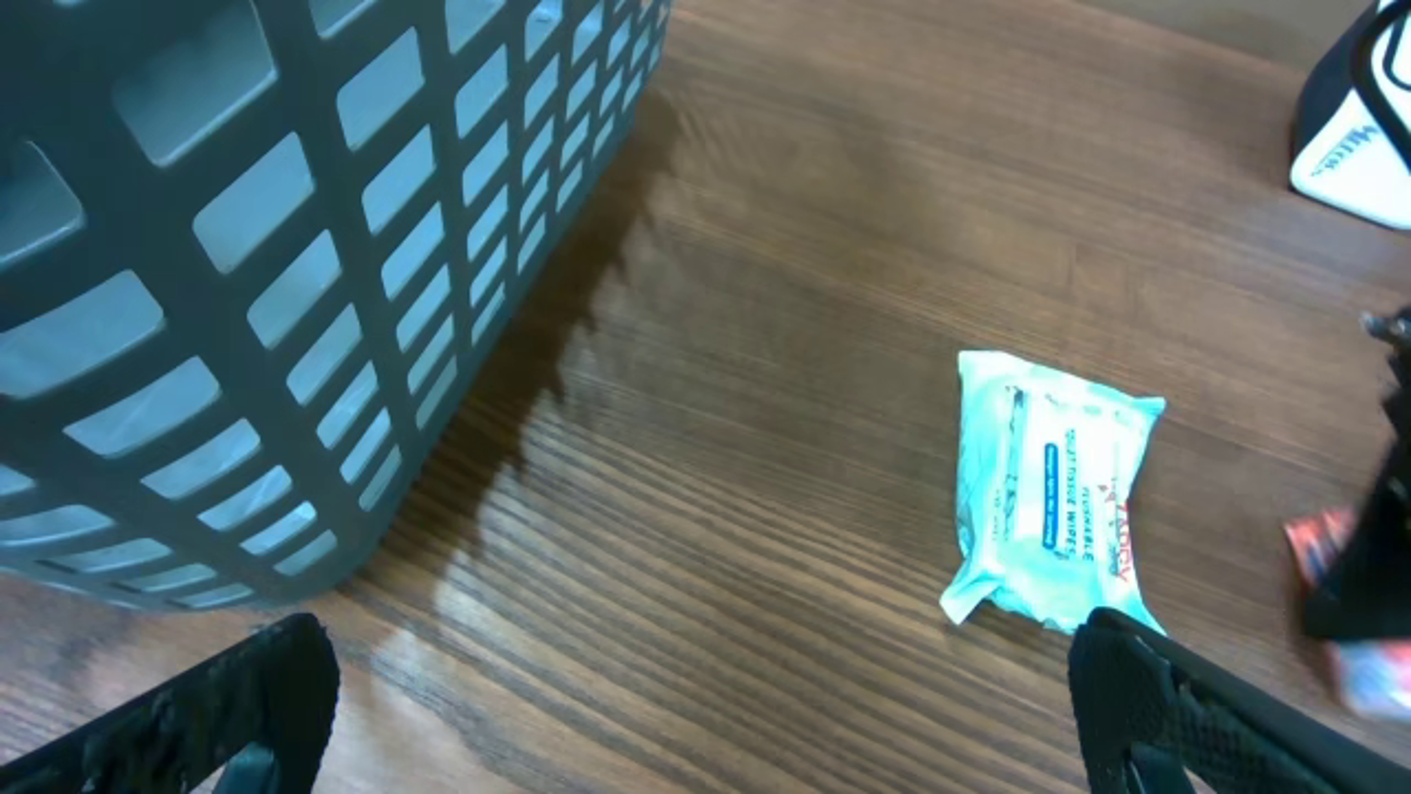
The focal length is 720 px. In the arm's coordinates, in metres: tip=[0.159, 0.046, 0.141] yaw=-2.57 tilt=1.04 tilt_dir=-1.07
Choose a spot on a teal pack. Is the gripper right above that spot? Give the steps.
Teal pack: pixel (1054, 431)
Spot straight below the gripper: (641, 774)
Offset right in the picture: about 0.151 m
Offset up in the picture: about 0.119 m
Picture right, in the arm's axes = (cos(yaw), sin(yaw)) = (cos(-2.57), sin(-2.57)) = (-0.841, -0.541)
Picture up, in the arm's axes = (-sin(yaw), cos(yaw)) = (0.541, -0.841)
Move = offset right * picture right + offset up * picture up = 0.151 * (-0.841, -0.541) + 0.119 * (0.541, -0.841) = (-0.063, -0.182) m
Target = tip + move = (0.159, 0.046) + (-0.063, -0.182) = (0.096, -0.136) m
Distance to move = sqrt((-0.063)^2 + (-0.182)^2) = 0.193 m
Lined up (within 0.02 m)? 0.193 >= 0.02, so no
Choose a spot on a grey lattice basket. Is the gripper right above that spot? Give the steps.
Grey lattice basket: pixel (300, 168)
Spot straight below the gripper: (641, 774)
Offset right in the picture: about -0.073 m
Offset up in the picture: about 0.078 m
Picture right, in the arm's axes = (cos(yaw), sin(yaw)) = (cos(-2.57), sin(-2.57)) = (-0.841, -0.541)
Picture up, in the arm's axes = (-sin(yaw), cos(yaw)) = (0.541, -0.841)
Move = offset right * picture right + offset up * picture up = -0.073 * (-0.841, -0.541) + 0.078 * (0.541, -0.841) = (0.104, -0.026) m
Target = tip + move = (0.159, 0.046) + (0.104, -0.026) = (0.263, 0.020) m
Distance to move = sqrt(0.104^2 + (-0.026)^2) = 0.107 m
Lined up (within 0.02 m)? 0.107 >= 0.02, so no
